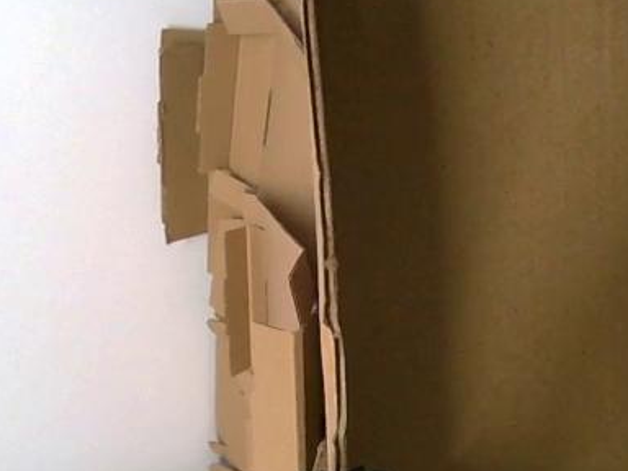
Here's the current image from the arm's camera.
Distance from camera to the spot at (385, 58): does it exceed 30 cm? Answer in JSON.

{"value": false}

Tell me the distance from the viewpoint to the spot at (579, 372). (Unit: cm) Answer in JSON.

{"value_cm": 11.8}

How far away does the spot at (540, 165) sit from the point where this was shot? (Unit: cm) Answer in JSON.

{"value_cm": 11.4}

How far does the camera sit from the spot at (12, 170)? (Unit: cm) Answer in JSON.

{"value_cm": 54.8}

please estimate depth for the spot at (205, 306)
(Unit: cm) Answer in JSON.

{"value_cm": 67.4}

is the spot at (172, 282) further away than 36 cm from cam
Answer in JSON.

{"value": true}

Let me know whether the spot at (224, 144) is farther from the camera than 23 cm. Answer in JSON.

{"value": true}

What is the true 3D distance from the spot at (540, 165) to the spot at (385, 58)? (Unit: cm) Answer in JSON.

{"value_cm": 3.4}

